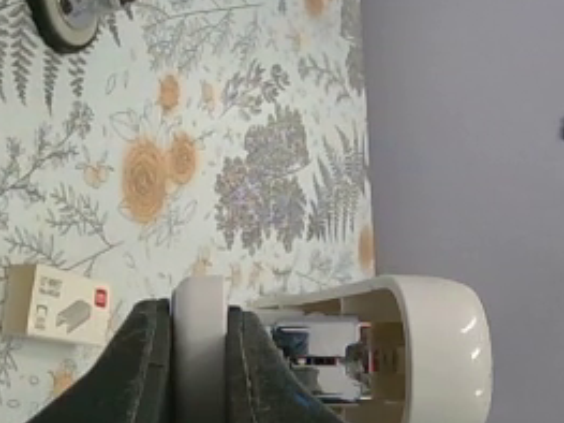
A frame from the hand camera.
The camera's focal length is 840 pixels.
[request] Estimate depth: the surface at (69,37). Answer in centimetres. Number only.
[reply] 37.6
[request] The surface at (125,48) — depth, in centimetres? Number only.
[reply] 43.1
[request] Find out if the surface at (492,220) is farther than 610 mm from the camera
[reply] yes
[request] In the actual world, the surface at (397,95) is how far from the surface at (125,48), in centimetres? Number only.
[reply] 42.5
